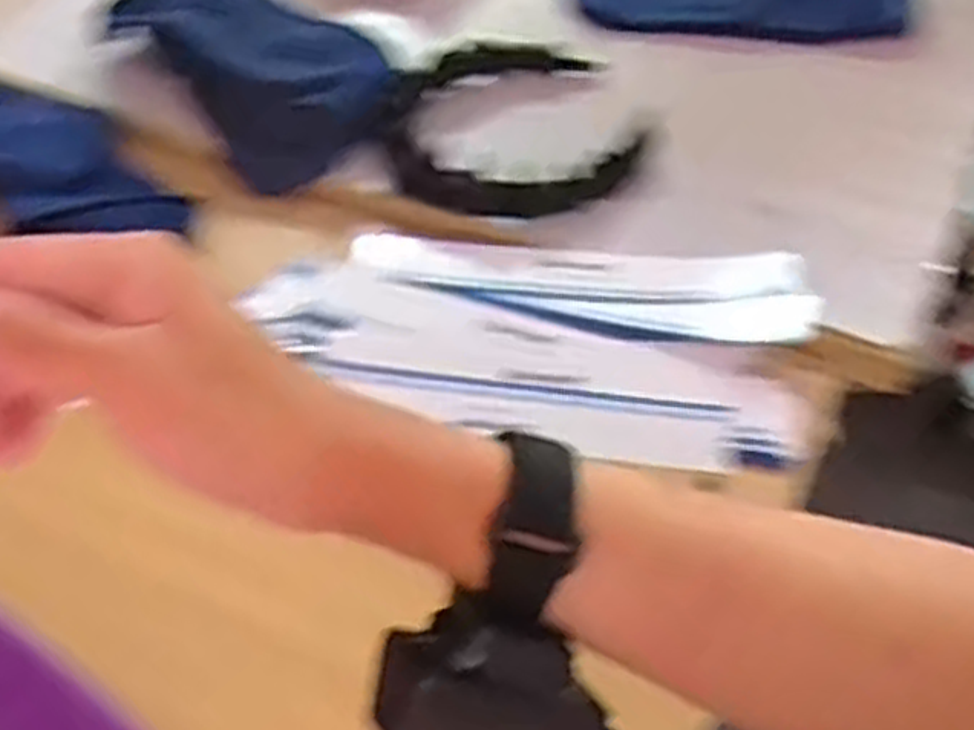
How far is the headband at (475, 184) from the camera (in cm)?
63.1
